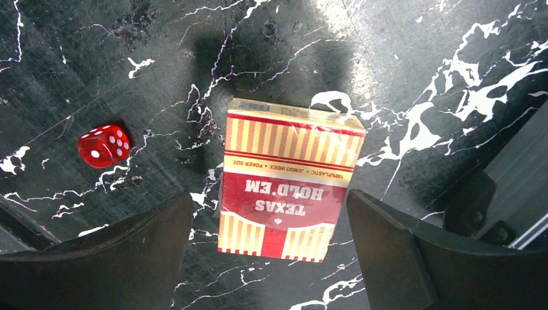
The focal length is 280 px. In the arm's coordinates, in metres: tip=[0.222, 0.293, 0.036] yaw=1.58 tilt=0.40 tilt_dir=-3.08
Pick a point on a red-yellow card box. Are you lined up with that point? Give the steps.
Red-yellow card box: at (287, 177)
Going straight down, the gripper lands at: (270, 193)
Gap right in the picture ≈ 0.008 m
Gap up in the picture ≈ 0.011 m
Picture right, in the arm's axes = (cos(yaw), sin(yaw)) = (cos(1.58), sin(1.58)) = (-0.009, 1.000)
Picture up, in the arm's axes = (-sin(yaw), cos(yaw)) = (-1.000, -0.009)
Move = gap right × picture right + gap up × picture up = 0.008 × (-0.009, 1.000) + 0.011 × (-1.000, -0.009) = (-0.011, 0.008) m
Goal = tip + move = (0.222, 0.293) + (-0.011, 0.008) = (0.211, 0.301) m
Distance to move = √((-0.011)² + 0.008²) = 0.014 m
Lined up (within 0.02 m)? 0.014 < 0.02, so yes
